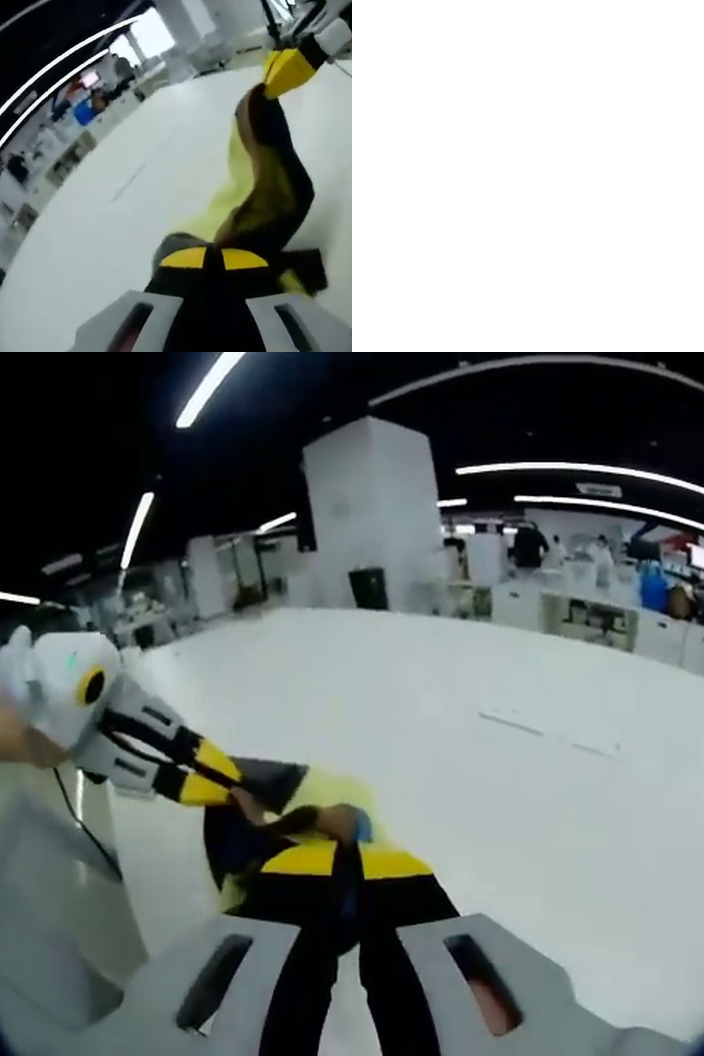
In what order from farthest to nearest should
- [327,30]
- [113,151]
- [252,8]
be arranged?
[252,8] → [113,151] → [327,30]

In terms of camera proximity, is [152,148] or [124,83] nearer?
[152,148]

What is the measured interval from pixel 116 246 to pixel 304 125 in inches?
17.66

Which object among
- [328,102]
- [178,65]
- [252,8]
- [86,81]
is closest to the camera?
[328,102]

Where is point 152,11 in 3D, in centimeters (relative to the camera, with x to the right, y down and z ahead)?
(-106.1, -503.9, 427.1)

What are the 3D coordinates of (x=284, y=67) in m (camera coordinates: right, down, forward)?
(0.079, -0.084, 0.111)

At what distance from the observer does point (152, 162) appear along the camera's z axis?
50.9cm

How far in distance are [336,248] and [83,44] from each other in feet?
20.08

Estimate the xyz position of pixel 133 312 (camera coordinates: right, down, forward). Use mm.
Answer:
(-18, 49, 56)

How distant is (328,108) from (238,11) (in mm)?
4861

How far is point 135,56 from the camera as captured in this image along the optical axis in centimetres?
612.5

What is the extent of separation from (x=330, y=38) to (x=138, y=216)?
16.08 inches

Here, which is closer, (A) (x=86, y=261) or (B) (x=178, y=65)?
(A) (x=86, y=261)

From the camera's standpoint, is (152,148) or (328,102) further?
(152,148)

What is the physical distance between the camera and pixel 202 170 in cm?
38.0

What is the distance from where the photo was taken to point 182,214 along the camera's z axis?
327 millimetres

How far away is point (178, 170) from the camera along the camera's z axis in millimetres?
423

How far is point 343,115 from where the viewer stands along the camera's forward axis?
0.26m

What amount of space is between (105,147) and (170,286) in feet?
2.98

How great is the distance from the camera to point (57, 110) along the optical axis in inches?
198.41

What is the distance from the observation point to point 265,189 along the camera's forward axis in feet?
0.43

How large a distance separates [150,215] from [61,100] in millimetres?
6396

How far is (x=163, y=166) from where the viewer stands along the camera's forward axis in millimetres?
467
